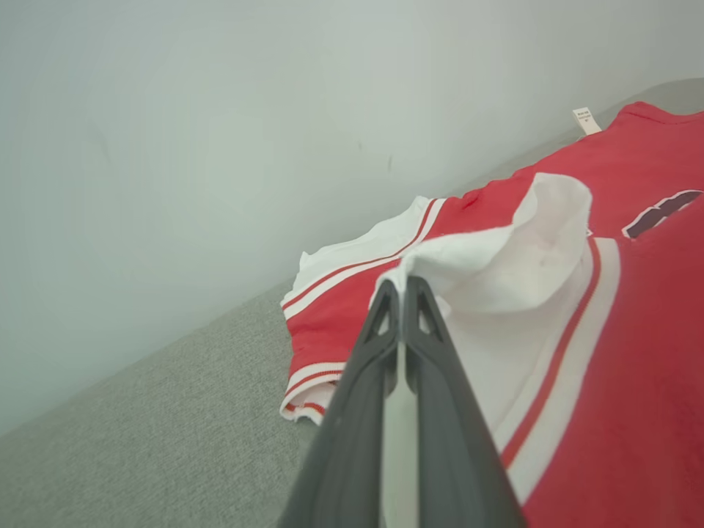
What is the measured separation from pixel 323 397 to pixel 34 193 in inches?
13.01

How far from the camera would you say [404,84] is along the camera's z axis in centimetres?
43.7

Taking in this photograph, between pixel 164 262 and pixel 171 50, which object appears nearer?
pixel 171 50

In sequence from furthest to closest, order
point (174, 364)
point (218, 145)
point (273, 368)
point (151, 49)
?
point (218, 145)
point (151, 49)
point (174, 364)
point (273, 368)

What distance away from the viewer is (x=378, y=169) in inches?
18.35

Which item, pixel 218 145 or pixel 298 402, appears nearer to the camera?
pixel 298 402

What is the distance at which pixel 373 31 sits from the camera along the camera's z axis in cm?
40.1

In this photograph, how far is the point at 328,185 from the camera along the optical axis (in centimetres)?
44.7

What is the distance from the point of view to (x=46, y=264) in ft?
1.19

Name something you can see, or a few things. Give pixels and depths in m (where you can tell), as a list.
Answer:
- white cloth [506,257]
- pale wall [147,146]: 0.361 m

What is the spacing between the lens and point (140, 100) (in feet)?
1.14

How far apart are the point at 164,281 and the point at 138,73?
0.658 ft

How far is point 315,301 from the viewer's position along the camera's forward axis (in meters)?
0.24

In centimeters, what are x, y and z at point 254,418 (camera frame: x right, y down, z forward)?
(-5.0, 8.2, 19.1)

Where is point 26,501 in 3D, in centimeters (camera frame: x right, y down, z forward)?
(-17.7, 12.9, 19.9)

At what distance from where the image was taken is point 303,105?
40.2cm

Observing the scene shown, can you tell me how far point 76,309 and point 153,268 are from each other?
0.08 meters

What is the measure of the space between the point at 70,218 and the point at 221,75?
193mm
